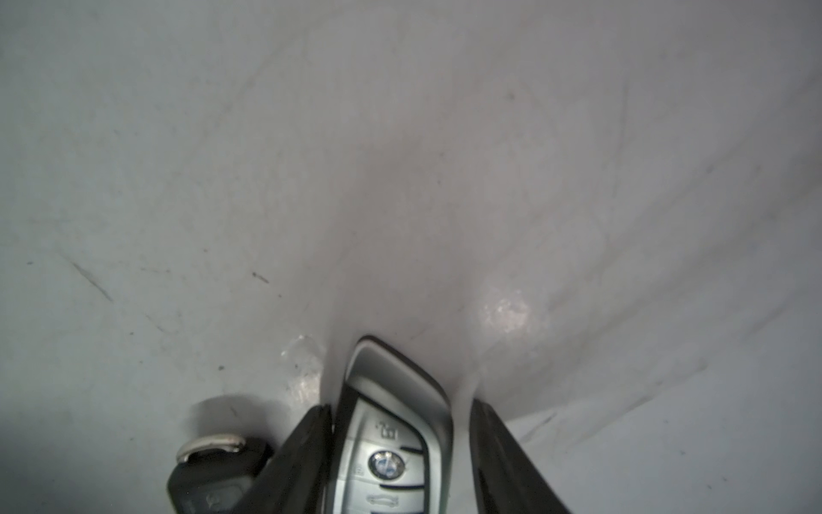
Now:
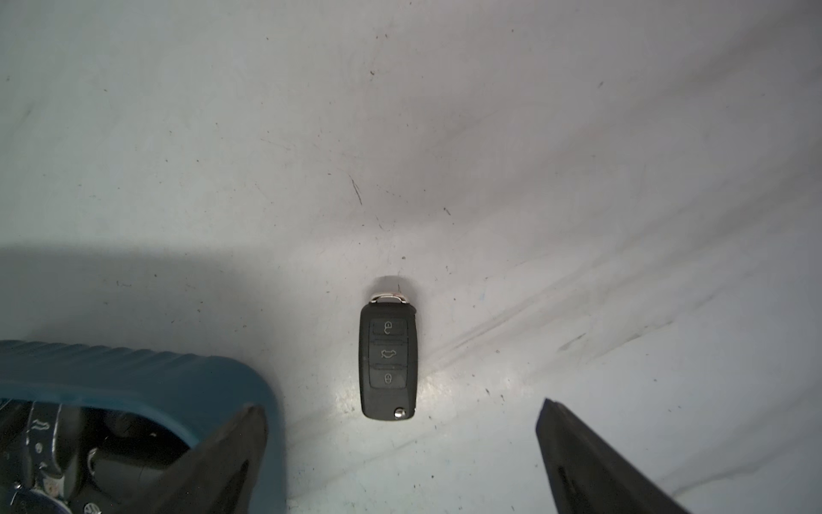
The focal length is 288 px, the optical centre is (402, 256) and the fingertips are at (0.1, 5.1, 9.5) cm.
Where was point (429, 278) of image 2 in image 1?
[276, 388]
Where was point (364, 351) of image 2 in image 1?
out of view
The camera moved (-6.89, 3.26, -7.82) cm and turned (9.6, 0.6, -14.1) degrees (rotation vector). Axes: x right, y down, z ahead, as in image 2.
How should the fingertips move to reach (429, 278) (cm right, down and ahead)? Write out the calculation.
Same point in image 1: (276, 388)
Lens distortion: small
Corrected for the turn = (276, 388) rotated by (-9.6, -0.6, 14.1) degrees = (224, 412)
Shift in x = 224 − 429 = -205 px
Pixels from centre = 224 − 402 = -178 px
Depth = (focal length × move right − pixels from centre × move ahead) / shift = (288 × (-6.89) − (-178) × (-7.82)) / (-205) = (-1984.32 − 1391.96) / (-205) = -3376.28 / (-205) = 16.5 cm
Right of the camera = (x − centre x) × depth / focal length = (429 − 402) × 16.5 / 288 = 1.5 cm
Down from the camera = (y − centre y) × depth / focal length = (278 − 256) × 16.5 / 288 = 1.3 cm
Offset = (right, down, depth) − fingertips = (1.5, 1.3, 16.5) − (0.1, 5.1, 9.5) = (1.4, -3.8, 7.0) cm
Between the fingers? no
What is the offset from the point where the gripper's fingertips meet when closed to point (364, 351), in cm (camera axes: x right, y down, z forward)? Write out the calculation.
Same point in image 1: out of view, so can't triangulate
Depth by eye ≈ 15.7 cm
Right of the camera ≈ -2.0 cm
Down from the camera ≈ 4.8 cm
Offset = (right, down, depth) − fingertips = (-2.0, 4.8, 15.7) − (0.1, 5.1, 9.5) = (-2.1, -0.3, 6.2) cm
Between the fingers? no
